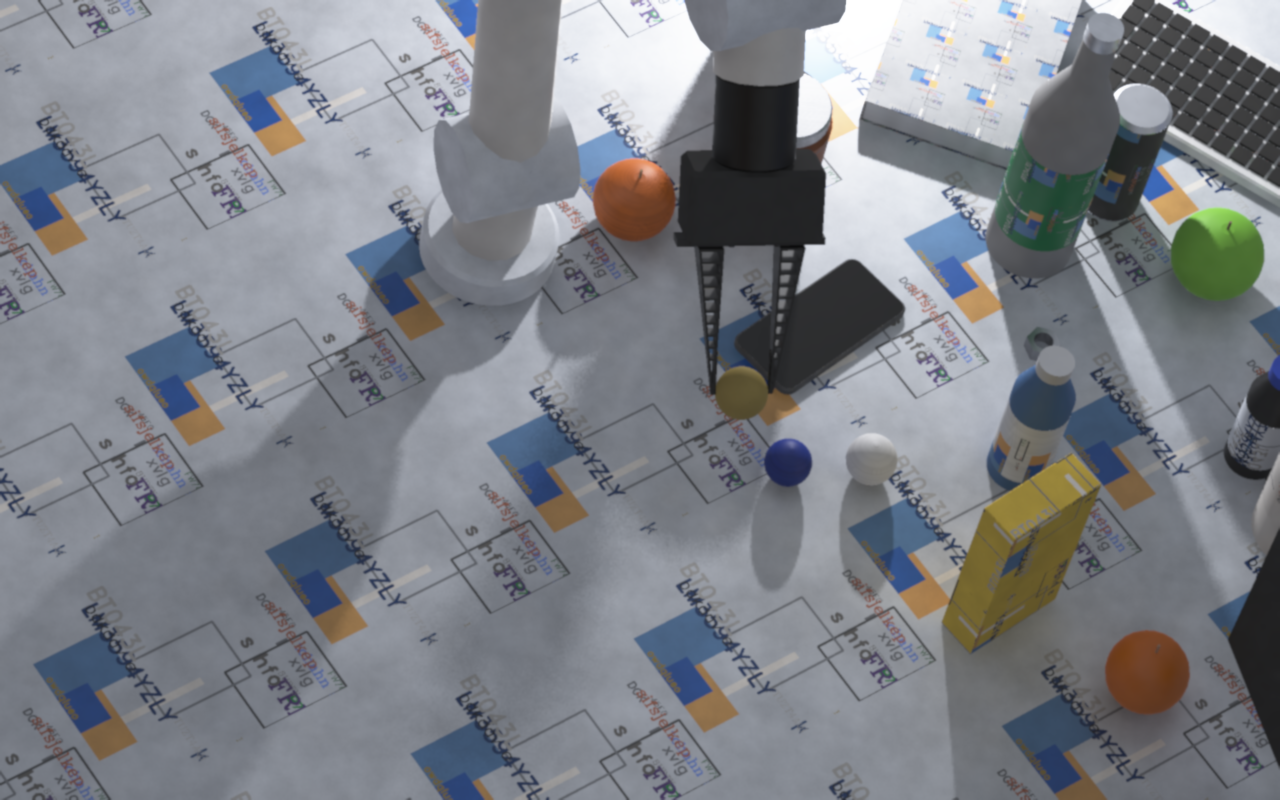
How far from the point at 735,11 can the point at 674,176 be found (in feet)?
2.445

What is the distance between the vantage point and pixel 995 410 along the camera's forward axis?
4392 mm

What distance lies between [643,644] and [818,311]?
368 mm

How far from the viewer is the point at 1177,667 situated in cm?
420.6

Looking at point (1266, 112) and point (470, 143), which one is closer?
point (470, 143)

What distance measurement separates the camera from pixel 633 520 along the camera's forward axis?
4.277m

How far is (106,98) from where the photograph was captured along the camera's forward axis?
443.6 centimetres

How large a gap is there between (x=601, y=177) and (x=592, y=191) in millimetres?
51

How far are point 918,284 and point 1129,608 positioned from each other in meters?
0.351

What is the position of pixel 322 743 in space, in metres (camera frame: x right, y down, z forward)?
(-0.249, 0.270, 4.116)

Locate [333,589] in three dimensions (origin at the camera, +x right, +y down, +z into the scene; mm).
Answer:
(-245, 152, 4197)

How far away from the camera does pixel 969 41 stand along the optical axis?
15.008 ft

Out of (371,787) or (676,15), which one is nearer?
(371,787)

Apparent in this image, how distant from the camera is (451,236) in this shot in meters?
4.366

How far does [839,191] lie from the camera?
4.496 meters

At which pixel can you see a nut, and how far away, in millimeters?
(1039,337), 4433 millimeters

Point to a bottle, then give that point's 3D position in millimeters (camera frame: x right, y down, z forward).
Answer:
(1033, 419), at (320, 16, 4262)

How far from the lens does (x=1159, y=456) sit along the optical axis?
4.390m
